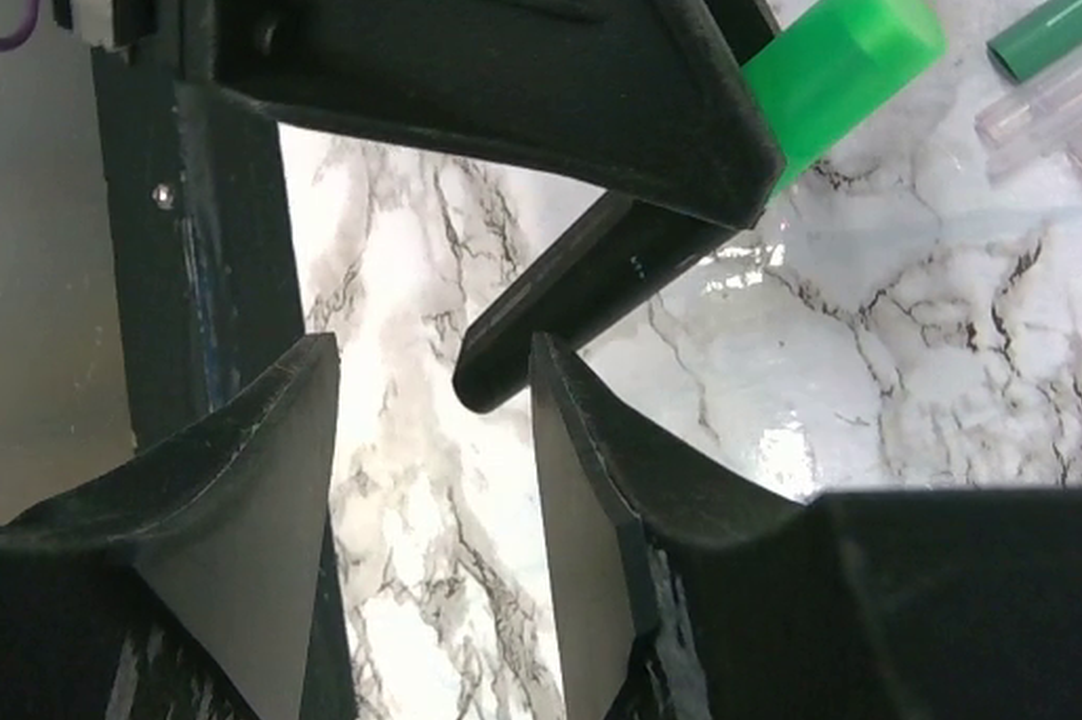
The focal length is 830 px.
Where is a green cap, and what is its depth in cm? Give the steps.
Position in the image: (870, 34)
Edge pixels: (792, 27), (867, 116)
Size in pixels = √((867 - 792)² + (116 - 27)²) = 116 px
Actual size ≈ 1.5 cm
Depth = focal length · actual size / size in pixels = 830 · 1.5 / 116 = 10.7 cm
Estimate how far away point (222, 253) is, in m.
0.360
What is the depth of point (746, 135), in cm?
11.0
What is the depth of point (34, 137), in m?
0.452
